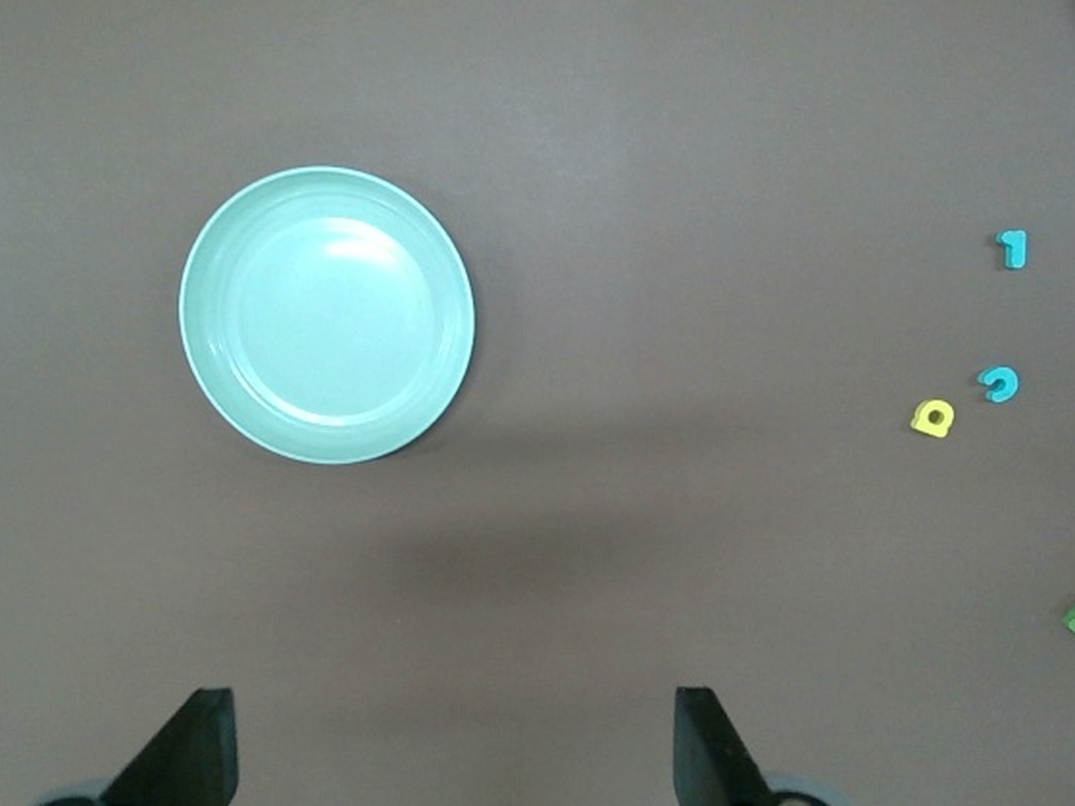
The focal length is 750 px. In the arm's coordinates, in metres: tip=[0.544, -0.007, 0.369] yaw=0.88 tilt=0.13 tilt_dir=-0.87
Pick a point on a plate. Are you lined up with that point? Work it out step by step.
Plate: pixel (325, 306)
Going straight down, the gripper lands at: (501, 395)
Offset right in the image: about -0.119 m
Offset up in the image: about 0.066 m
Image right, in the arm's axes = (cos(yaw), sin(yaw)) = (cos(0.88), sin(0.88)) = (0.637, 0.771)
Image up, in the arm's axes = (-sin(yaw), cos(yaw)) = (-0.771, 0.637)
Move = offset right * image right + offset up * image up = -0.119 * (0.637, 0.771) + 0.066 * (-0.771, 0.637) = (-0.127, -0.050) m
New position = tip + move = (0.544, -0.007) + (-0.127, -0.050) = (0.417, -0.057) m
Distance to move = sqrt((-0.127)^2 + (-0.050)^2) = 0.136 m
Lined up (within 0.02 m)? 0.136 >= 0.02, so no
